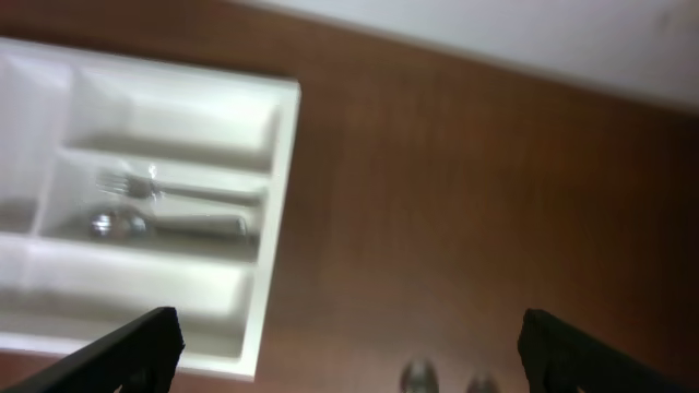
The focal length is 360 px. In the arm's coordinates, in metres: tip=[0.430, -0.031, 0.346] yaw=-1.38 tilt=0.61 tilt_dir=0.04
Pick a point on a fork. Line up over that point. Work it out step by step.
Fork: pixel (127, 185)
Where the gripper would land: (318, 271)
Gap right in the picture ≈ -0.241 m
Gap up in the picture ≈ 0.104 m
Picture right, in the arm's axes = (cos(yaw), sin(yaw)) = (cos(-1.38), sin(-1.38)) = (0.190, -0.982)
Picture up, in the arm's axes = (-sin(yaw), cos(yaw)) = (0.982, 0.190)
Move = gap right × picture right + gap up × picture up = -0.241 × (0.190, -0.982) + 0.104 × (0.982, 0.190) = (0.056, 0.256) m
Target = tip + move = (0.430, -0.031) + (0.056, 0.256) = (0.486, 0.225) m
Length of the move = √(0.056² + 0.256²) = 0.262 m
Lined up before the move (within 0.02 m)? 0.262 ≥ 0.02, so no
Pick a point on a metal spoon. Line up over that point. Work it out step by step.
Metal spoon: pixel (120, 223)
Where the gripper would land: (318, 271)
Gap right in the picture ≈ -0.243 m
Gap up in the picture ≈ 0.056 m
Picture right, in the arm's axes = (cos(yaw), sin(yaw)) = (cos(-1.38), sin(-1.38)) = (0.190, -0.982)
Picture up, in the arm's axes = (-sin(yaw), cos(yaw)) = (0.982, 0.190)
Move = gap right × picture right + gap up × picture up = -0.243 × (0.190, -0.982) + 0.056 × (0.982, 0.190) = (0.009, 0.249) m
Target = tip + move = (0.430, -0.031) + (0.009, 0.249) = (0.439, 0.218) m
Length of the move = √(0.009² + 0.249²) = 0.249 m
Lined up before the move (within 0.02 m)? 0.249 ≥ 0.02, so no
